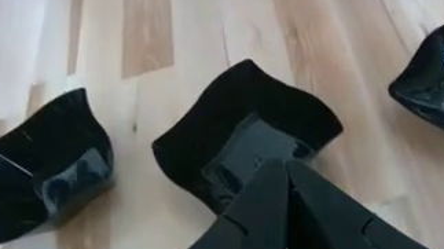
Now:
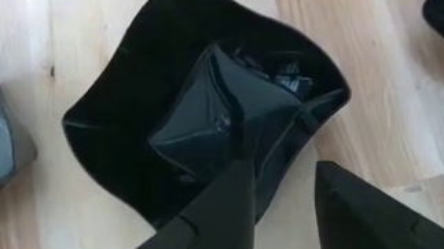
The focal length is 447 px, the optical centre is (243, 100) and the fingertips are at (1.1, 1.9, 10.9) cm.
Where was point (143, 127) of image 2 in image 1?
[201, 159]
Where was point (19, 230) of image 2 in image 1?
[94, 236]
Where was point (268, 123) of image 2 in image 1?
[289, 156]
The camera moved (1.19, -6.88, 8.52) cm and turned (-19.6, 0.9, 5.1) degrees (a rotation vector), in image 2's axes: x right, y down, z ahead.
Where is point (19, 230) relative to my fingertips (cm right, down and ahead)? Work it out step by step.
Match in image 1: (94, 236)
Lens distortion: small
Corrected for the turn = (94, 236) rotated by (19.6, -0.9, -5.1) degrees = (99, 92)
Parallax in y = 92 - 230 = -138 px
Pixels from centre = 92 - 100 = -8 px
Depth = (focal length * move down - pixels from centre * move ahead) / parallax = (447 * (-6.88) - (-8) * 8.52) / (-138) = (-3075.36 - (-68.16)) / (-138) = -3007.2 / (-138) = 21.8 cm
Right of the camera = (x - centre x) * depth / focal length = (19 - 243) * 21.8 / 447 = -10.9 cm
Down from the camera = (y - centre y) * depth / focal length = (230 - 100) * 21.8 / 447 = 6.3 cm
Offset = (right, down, depth) - fingertips = (-10.9, 6.3, 21.8) - (1.1, 1.9, 10.9) = (-12.0, 4.4, 10.9) cm
Would closing now pinch that exact spot? no
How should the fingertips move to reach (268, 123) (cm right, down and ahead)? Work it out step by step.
Match in image 1: (289, 156)
Lens distortion: small
Corrected for the turn = (289, 156) rotated by (19.6, -0.9, -5.1) degrees = (281, -3)
Parallax in y = -3 - 123 = -126 px
Pixels from centre = -3 - 100 = -103 px
Depth = (focal length * move down - pixels from centre * move ahead) / parallax = (447 * (-6.88) - (-103) * 8.52) / (-126) = (-3075.36 - (-877.56)) / (-126) = -2197.8 / (-126) = 17.4 cm
Right of the camera = (x - centre x) * depth / focal length = (268 - 243) * 17.4 / 447 = 1.0 cm
Down from the camera = (y - centre y) * depth / focal length = (123 - 100) * 17.4 / 447 = 0.9 cm
Offset = (right, down, depth) - fingertips = (1.0, 0.9, 17.4) - (1.1, 1.9, 10.9) = (-0.1, -1.0, 6.5) cm
Would closing now pinch that exact spot? no
